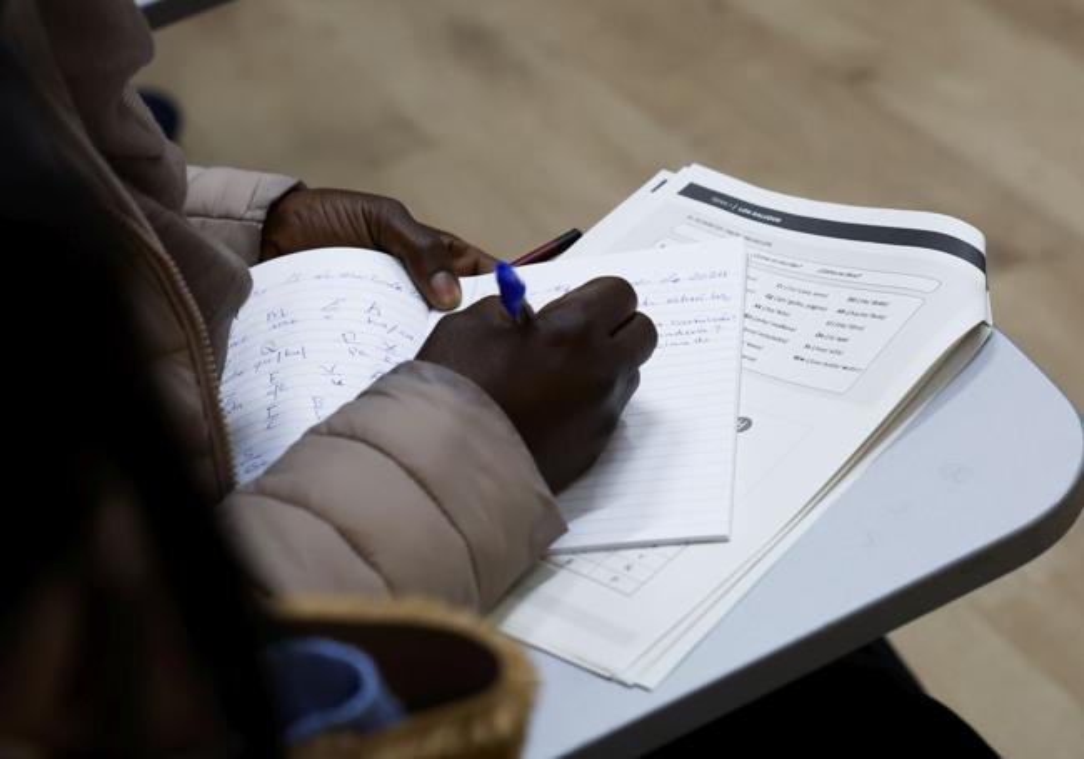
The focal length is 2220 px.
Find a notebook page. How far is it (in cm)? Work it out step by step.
Pixel: (667, 399)
Edge pixels: (651, 542), (671, 249)
Apparent span = √((671 - 651)² + (542 - 249)²) = 294 px
Actual span ≈ 14.6 cm
Distance = focal length × actual span / apparent span = 2220 × 14.6 / 294 = 110.2 cm
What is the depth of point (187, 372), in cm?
100.8
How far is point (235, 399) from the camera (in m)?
1.133
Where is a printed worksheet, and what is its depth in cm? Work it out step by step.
Pixel: (796, 392)
Edge pixels: (596, 668), (891, 212)
Apparent span = √((891 - 596)² + (668 - 212)²) = 543 px
Actual span ≈ 27.3 cm
Distance = focal length × actual span / apparent span = 2220 × 27.3 / 543 = 111.6 cm
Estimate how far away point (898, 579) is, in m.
0.990
